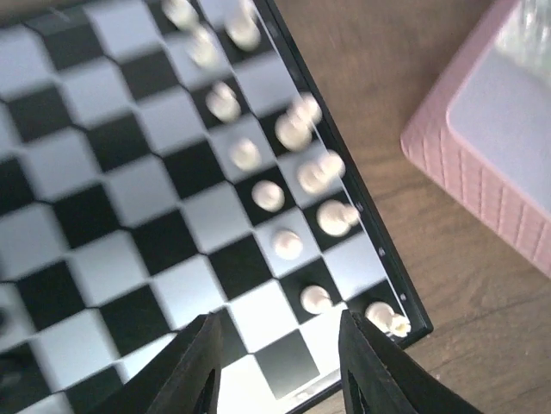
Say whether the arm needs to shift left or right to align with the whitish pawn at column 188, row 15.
left
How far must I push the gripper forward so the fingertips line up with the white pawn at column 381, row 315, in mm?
approximately 83mm
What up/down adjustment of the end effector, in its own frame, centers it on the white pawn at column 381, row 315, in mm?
69mm down
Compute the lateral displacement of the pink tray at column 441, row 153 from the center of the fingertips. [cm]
10.3cm to the right
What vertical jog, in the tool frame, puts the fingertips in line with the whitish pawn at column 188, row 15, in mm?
93mm up
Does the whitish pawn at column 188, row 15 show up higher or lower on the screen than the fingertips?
higher
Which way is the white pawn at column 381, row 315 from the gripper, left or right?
right
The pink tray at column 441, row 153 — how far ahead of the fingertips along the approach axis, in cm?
approximately 13.9cm
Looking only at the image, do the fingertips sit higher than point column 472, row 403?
yes
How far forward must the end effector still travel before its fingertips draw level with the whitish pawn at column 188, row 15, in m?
approximately 0.162m
